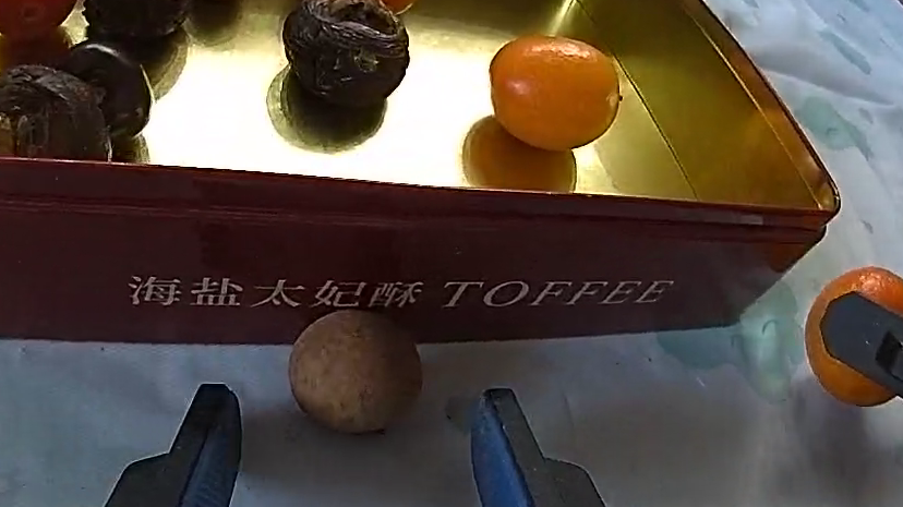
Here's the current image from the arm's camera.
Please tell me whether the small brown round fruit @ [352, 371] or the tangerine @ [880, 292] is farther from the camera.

the tangerine

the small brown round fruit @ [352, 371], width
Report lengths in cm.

2.5 cm

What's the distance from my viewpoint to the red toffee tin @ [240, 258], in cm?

11.5 cm

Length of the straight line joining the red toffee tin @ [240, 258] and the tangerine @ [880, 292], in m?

0.168 m

